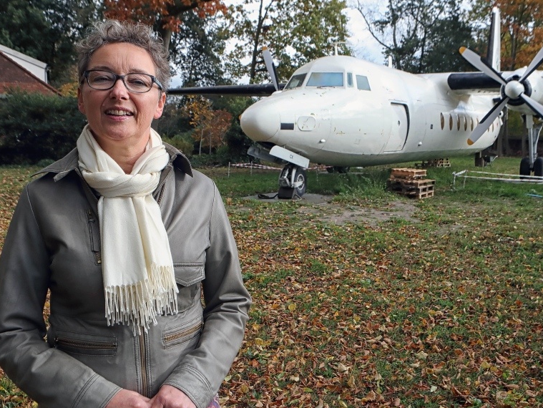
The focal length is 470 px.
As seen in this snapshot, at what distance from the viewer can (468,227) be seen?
812 cm

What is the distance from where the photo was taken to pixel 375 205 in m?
10.2

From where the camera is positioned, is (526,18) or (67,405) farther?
(526,18)

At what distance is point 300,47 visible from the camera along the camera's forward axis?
91.2 ft

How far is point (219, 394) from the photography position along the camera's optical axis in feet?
11.1

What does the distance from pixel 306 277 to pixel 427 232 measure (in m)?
2.94

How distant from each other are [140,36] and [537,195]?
11.6m

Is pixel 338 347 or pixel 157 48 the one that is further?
pixel 338 347

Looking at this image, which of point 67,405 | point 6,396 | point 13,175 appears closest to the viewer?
point 67,405

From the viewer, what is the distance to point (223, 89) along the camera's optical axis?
1724 centimetres

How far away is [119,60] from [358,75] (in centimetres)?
977

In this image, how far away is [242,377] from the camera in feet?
11.9

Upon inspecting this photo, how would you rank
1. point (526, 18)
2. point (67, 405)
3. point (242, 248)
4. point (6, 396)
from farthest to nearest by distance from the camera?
1. point (526, 18)
2. point (242, 248)
3. point (6, 396)
4. point (67, 405)

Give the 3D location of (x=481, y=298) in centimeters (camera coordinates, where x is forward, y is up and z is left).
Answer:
(501, -100, -223)

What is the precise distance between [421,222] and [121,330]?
25.6ft

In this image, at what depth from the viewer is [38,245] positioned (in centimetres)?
144

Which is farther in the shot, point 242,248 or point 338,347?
point 242,248

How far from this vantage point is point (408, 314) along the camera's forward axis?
4683 millimetres

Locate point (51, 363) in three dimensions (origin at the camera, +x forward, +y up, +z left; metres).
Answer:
(1.39, -0.47, 0.65)

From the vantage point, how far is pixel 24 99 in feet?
62.0

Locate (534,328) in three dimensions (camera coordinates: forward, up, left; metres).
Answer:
(4.30, -1.13, -2.39)

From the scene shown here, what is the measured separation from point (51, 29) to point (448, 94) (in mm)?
24253

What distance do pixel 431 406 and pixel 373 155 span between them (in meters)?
8.51
